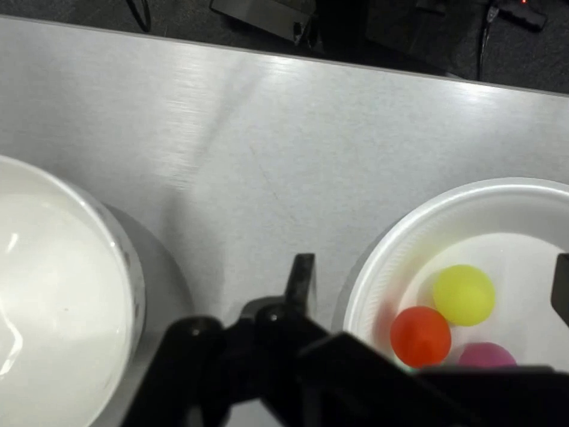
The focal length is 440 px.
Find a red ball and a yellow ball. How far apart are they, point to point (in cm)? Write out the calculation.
Red ball: at (420, 337), depth ≈ 27.0 cm
Yellow ball: at (465, 294), depth ≈ 27.6 cm
Offset in the image plane ≈ 3.8 cm
Depth offset = 27.6 - 27.0 = 0.6 cm
Distance = √(offset in the image plane² + depth offset²) = √(3.8² + 0.6²) = 3.8 cm
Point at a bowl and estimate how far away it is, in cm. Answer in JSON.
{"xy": [33, 282], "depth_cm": 30.1}
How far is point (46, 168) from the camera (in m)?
0.31
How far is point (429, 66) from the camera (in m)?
0.99
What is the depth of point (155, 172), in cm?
31.0
